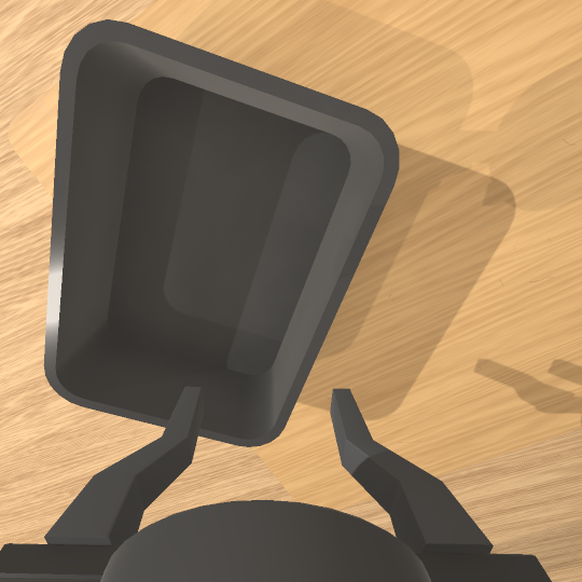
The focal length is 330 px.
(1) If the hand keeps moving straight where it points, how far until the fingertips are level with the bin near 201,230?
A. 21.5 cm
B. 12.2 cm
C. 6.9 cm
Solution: B
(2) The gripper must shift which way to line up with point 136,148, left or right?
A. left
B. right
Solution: A
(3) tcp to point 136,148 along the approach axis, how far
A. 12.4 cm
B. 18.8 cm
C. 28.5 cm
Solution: A
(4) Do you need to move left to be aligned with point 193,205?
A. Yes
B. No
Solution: A
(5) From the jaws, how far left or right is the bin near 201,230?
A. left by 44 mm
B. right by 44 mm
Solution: A
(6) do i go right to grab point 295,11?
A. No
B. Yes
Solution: B
